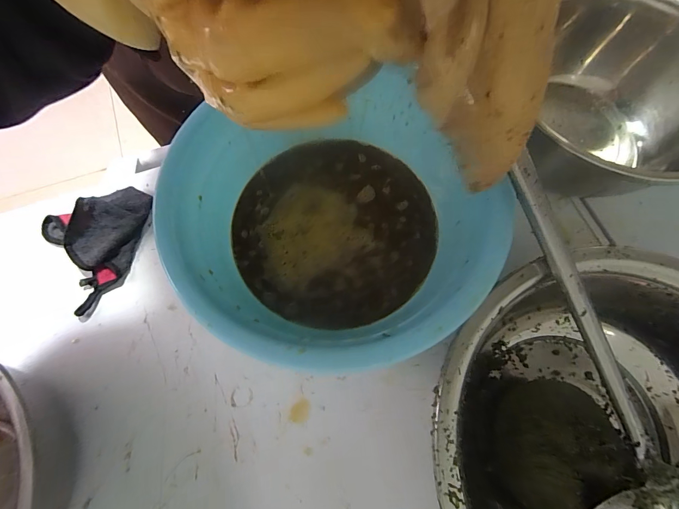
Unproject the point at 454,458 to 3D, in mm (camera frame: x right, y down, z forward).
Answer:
(90, 158, 259)

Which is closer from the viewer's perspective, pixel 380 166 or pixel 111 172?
pixel 380 166

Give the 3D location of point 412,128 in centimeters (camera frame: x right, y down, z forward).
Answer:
(9.0, -15.6, 41.0)

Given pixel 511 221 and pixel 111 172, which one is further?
pixel 111 172

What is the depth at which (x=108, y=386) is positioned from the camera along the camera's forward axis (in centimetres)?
38.6

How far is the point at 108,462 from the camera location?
362mm

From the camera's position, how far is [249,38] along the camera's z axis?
0.106 metres

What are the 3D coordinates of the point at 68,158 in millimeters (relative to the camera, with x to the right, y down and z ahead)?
(-1197, -426, 1470)

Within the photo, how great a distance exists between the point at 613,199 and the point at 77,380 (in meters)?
0.705

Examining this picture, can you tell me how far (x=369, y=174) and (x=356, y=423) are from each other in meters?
0.306

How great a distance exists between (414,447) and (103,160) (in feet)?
5.667

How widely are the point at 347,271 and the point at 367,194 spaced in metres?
0.110

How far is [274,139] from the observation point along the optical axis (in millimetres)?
431

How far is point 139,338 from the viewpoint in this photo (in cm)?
40.3

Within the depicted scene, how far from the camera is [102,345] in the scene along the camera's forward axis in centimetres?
40.0

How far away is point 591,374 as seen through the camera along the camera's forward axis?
380mm

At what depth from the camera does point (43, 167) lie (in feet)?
4.754

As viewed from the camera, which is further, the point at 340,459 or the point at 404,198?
the point at 404,198

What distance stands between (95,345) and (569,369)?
1.841 ft

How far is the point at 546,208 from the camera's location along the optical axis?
0.287 m

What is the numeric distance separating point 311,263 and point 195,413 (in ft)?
0.703

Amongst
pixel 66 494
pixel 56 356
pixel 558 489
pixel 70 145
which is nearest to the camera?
pixel 558 489

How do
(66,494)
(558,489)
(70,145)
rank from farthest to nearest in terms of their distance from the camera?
(70,145) → (66,494) → (558,489)
